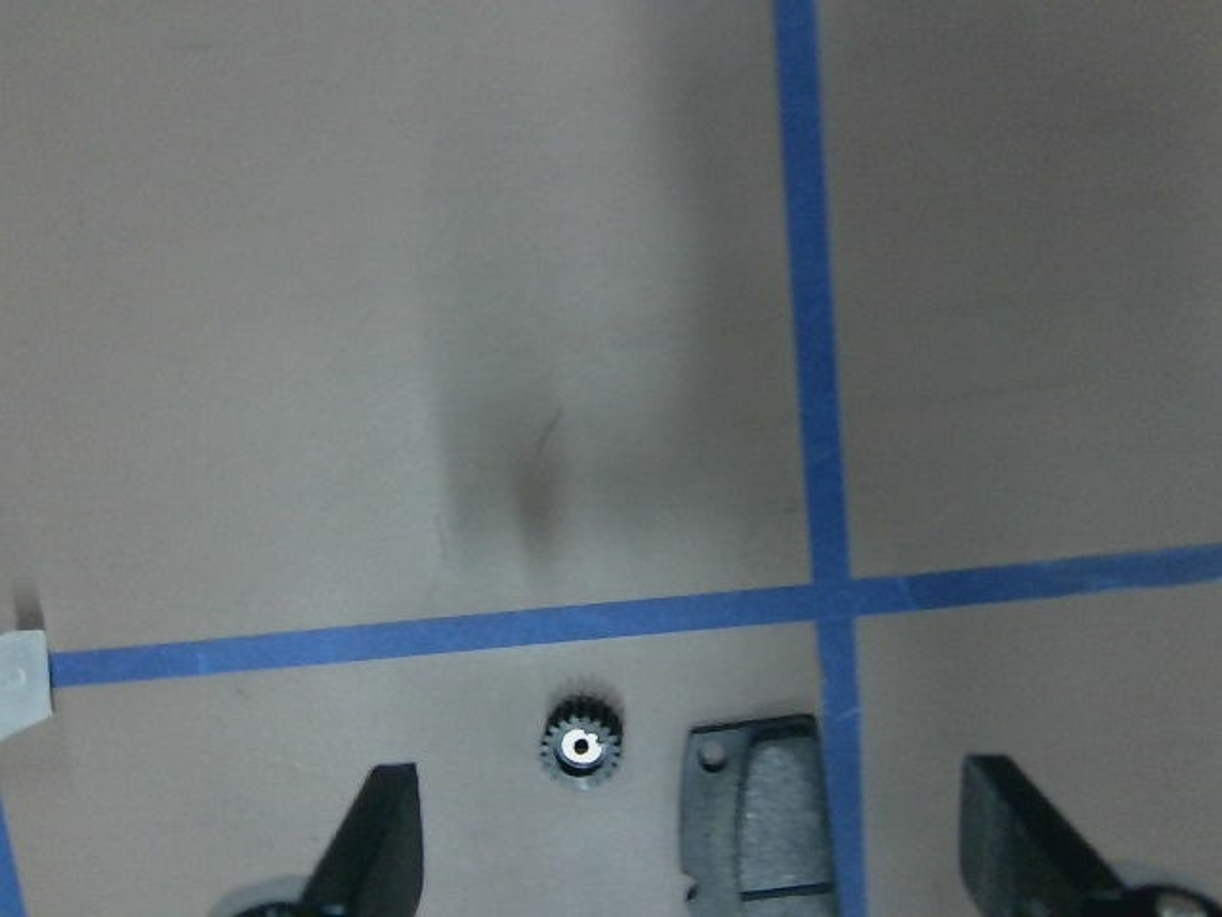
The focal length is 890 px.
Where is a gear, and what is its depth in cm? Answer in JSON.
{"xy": [583, 736], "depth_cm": 23.7}
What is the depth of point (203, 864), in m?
0.253
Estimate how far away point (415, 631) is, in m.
0.239
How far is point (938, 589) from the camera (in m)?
0.232
